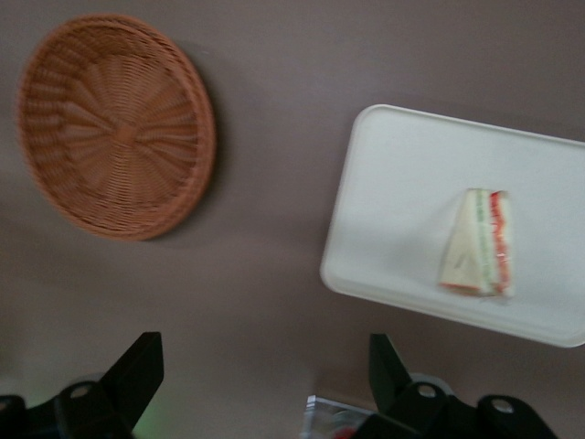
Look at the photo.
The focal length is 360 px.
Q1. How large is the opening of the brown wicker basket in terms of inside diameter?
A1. 27 centimetres

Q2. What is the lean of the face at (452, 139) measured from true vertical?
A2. 90 deg

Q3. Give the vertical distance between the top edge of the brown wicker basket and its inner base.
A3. 5 centimetres

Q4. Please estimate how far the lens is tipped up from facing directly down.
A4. 15 deg

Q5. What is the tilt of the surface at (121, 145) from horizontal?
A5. 1 deg

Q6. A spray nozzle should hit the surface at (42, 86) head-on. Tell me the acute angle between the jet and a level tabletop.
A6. 33 deg

